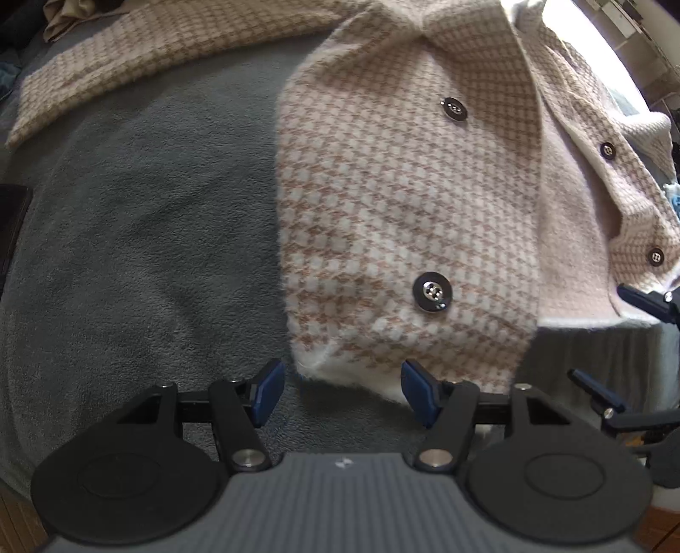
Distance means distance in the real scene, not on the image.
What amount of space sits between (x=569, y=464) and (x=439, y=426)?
35mm

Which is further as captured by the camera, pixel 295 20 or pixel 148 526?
pixel 295 20

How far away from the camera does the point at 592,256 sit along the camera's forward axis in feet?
0.88

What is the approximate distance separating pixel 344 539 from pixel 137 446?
0.05 metres

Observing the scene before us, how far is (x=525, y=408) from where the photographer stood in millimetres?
75

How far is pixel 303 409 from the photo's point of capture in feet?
0.62

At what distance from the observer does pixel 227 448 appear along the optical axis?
0.06m

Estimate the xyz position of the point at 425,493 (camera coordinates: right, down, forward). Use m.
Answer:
(0.015, 0.038, 0.049)

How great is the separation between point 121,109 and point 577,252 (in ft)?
1.45

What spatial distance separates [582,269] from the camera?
0.26 metres

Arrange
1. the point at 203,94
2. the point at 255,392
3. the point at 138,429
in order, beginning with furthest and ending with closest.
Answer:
1. the point at 203,94
2. the point at 255,392
3. the point at 138,429

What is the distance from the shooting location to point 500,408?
8.4 centimetres

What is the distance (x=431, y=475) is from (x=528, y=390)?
0.05 m

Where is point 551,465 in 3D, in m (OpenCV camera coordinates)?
(0.044, 0.038, 0.049)

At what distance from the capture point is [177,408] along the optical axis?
0.258 ft

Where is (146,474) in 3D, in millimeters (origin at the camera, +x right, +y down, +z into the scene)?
(-40, 38, 47)

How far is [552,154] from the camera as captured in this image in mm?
270

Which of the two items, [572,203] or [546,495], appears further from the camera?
[572,203]

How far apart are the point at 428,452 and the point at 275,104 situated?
244mm

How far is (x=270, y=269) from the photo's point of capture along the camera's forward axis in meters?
0.18

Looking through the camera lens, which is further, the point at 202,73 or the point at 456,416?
the point at 202,73

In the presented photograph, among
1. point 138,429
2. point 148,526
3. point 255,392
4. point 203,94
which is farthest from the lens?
point 203,94

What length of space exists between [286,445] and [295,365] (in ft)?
0.18
